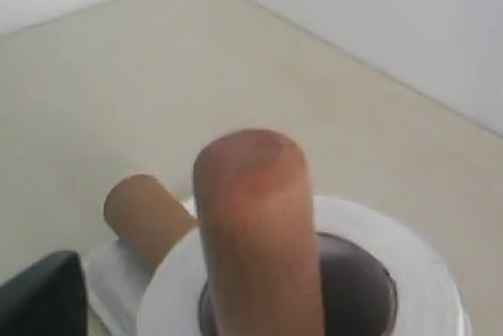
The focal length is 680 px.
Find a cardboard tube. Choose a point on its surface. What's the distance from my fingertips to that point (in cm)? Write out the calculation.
Where the fingertips would meet: at (338, 301), depth ≈ 12.0 cm
Cardboard tube: at (253, 192), depth ≈ 13.1 cm
Forward = object depth - fingertip depth = 13.1 - 12.0 = 1.1 cm
Right of the fingertips ≈ -1.7 cm
Down from the fingertips ≈ -1.8 cm
Distance = sqrt(forward^2 + right^2 + down^2) = sqrt(1.1^2 + (-1.7)^2 + (-1.8)^2) = 2.7 cm
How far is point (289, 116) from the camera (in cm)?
73.0
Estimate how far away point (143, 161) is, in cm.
67.6
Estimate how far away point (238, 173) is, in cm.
13.3
